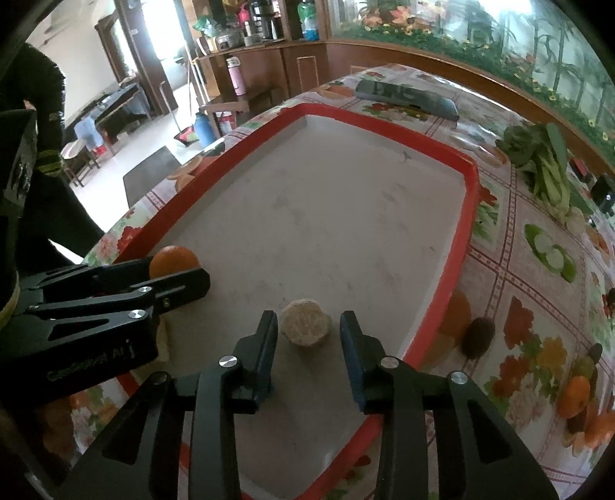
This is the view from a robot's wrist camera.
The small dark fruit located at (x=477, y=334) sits 10.7 cm from the camera.
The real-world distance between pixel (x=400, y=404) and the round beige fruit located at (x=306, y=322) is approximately 6.2 cm.
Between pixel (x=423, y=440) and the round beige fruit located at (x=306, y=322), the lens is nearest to pixel (x=423, y=440).
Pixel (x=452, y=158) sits 17.2 cm from the camera.
